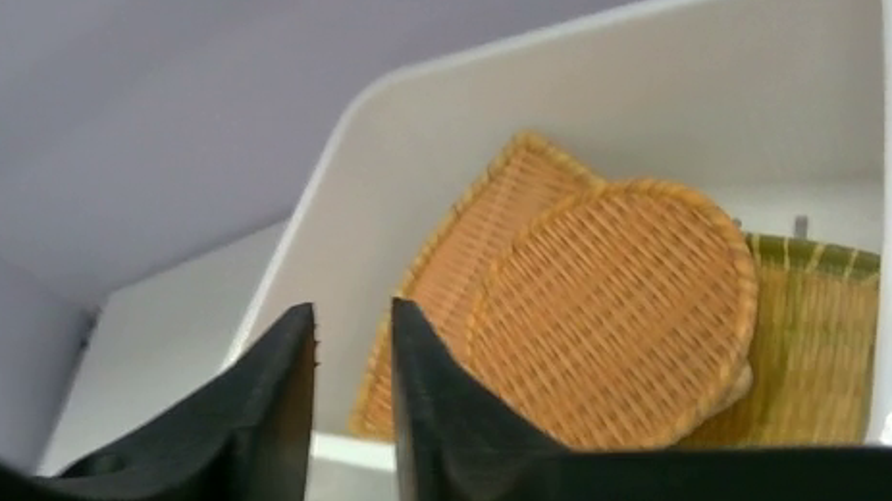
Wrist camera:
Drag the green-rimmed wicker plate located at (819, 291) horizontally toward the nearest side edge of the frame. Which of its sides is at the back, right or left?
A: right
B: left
B
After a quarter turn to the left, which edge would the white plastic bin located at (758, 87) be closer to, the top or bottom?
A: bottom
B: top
B
